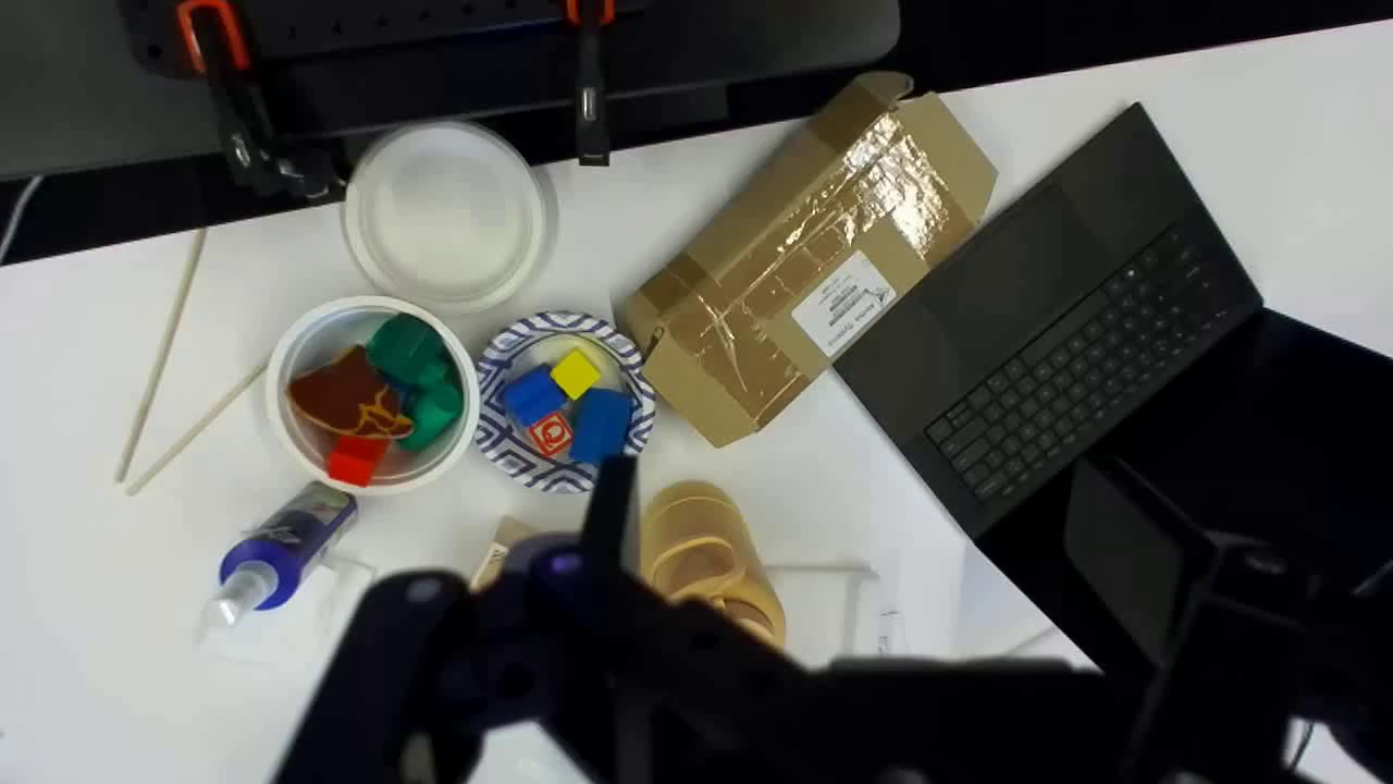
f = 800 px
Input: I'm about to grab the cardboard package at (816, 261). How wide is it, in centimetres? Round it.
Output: 16 centimetres
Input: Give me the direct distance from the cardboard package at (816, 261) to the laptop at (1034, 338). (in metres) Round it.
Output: 0.23 metres
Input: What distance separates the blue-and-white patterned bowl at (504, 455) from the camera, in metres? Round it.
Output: 0.66 metres
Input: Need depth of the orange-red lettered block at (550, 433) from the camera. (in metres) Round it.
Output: 0.66 metres
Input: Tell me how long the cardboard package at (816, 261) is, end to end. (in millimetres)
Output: 315 millimetres
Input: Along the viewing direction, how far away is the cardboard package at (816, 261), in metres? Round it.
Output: 0.63 metres
